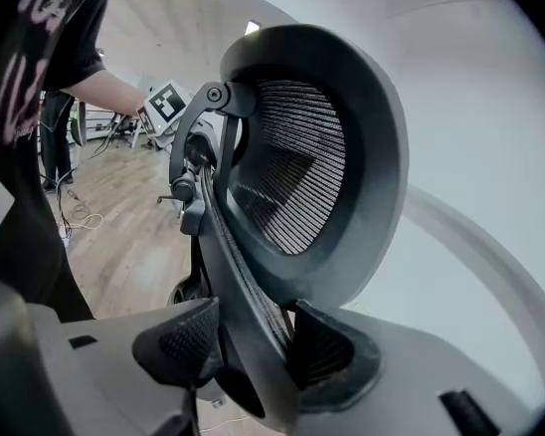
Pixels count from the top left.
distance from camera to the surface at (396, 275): 0.8 metres
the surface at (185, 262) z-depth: 1.2 metres
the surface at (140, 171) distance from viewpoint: 2.0 metres
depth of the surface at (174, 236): 1.4 metres
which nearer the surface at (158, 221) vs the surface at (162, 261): the surface at (162, 261)
